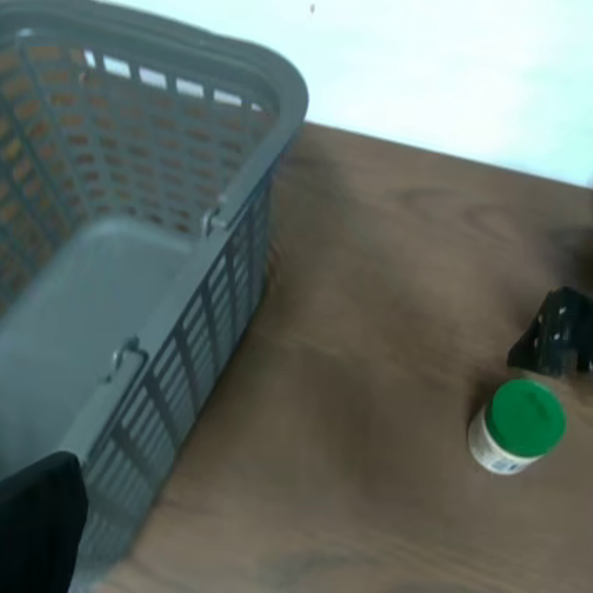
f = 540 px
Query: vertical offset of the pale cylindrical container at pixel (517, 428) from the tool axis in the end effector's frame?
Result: 23.9 centimeters down
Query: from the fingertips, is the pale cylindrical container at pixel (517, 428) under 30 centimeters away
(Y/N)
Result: N
